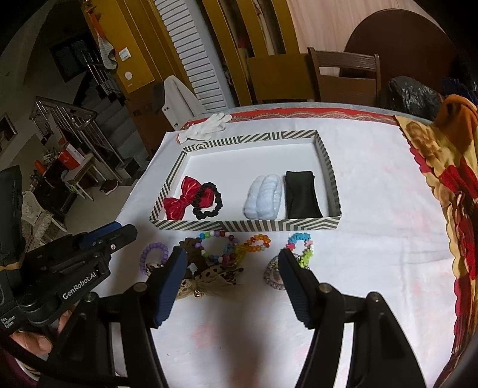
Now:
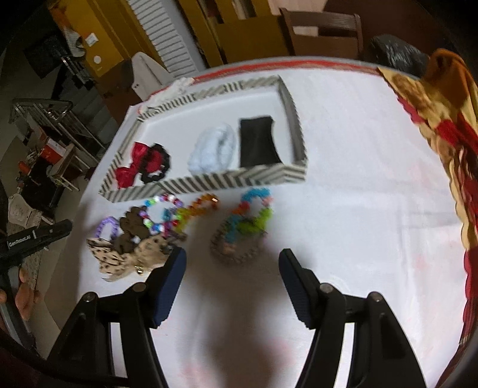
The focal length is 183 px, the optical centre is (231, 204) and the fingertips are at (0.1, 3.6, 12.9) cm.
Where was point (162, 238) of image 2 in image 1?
[220, 268]
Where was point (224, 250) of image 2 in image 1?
[277, 280]
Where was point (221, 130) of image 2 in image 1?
[274, 181]
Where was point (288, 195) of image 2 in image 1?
[323, 238]
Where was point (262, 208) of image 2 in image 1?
[305, 249]
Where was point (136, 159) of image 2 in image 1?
[186, 192]
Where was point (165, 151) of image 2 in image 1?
[216, 189]
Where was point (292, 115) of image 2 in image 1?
[327, 170]
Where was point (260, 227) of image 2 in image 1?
[304, 263]
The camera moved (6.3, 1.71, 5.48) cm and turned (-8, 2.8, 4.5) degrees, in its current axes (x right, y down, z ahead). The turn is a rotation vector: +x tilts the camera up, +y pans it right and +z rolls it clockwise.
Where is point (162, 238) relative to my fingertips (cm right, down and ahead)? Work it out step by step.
Match in image 1: (220, 268)
Lens distortion: too large to triangulate
Depth by eye ≈ 21.2 cm
Right of the camera ≈ -8.5 cm
Down from the camera ≈ 4.3 cm
Offset = (right, down, depth) - fingertips = (-8.5, 4.3, 21.2) - (0.1, 3.6, 12.9) = (-8.6, 0.7, 8.3) cm
Is that point where the fingertips would close? no
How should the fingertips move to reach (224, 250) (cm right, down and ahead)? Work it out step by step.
Match in image 1: (277, 280)
Lens distortion: too large to triangulate
Depth by eye ≈ 18.2 cm
Right of the camera = (x - centre x) * depth / focal length = (224 - 231) * 18.2 / 183 = -0.7 cm
Down from the camera = (y - centre y) * depth / focal length = (250 - 204) * 18.2 / 183 = 4.6 cm
Offset = (right, down, depth) - fingertips = (-0.7, 4.6, 18.2) - (0.1, 3.6, 12.9) = (-0.8, 1.0, 5.3) cm
Is that point where the fingertips would close? no
